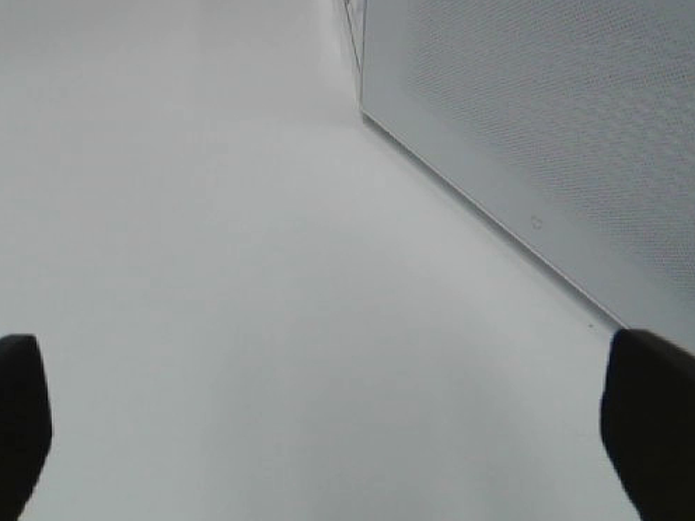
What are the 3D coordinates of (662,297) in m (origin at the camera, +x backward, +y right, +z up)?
(-0.360, 0.159, -0.018)

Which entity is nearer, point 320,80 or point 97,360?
point 97,360

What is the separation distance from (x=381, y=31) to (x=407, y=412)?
0.242 metres

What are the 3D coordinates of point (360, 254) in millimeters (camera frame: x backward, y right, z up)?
(-439, 8, 4)

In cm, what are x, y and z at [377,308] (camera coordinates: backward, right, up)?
(-41.4, 1.8, -2.8)

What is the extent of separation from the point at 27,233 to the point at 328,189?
0.200m

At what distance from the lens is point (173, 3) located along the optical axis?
0.610 m

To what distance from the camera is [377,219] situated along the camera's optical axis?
45.6 cm

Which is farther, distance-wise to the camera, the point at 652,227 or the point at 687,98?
the point at 652,227

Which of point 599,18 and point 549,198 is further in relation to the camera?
point 549,198

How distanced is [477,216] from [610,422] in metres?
0.341

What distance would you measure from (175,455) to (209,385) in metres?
0.040

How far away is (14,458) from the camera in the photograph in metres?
0.110

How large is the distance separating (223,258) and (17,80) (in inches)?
10.19

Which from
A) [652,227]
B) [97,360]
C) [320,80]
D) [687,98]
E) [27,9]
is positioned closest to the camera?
[687,98]

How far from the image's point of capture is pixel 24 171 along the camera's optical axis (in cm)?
48.1

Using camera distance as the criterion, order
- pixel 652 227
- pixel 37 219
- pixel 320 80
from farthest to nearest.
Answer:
pixel 320 80, pixel 37 219, pixel 652 227

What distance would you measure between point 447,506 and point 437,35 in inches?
10.11

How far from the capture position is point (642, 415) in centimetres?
11.3

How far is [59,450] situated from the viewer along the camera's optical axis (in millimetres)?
361

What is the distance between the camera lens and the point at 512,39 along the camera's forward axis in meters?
0.354

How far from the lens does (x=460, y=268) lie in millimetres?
432

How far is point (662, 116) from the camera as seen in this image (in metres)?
0.303
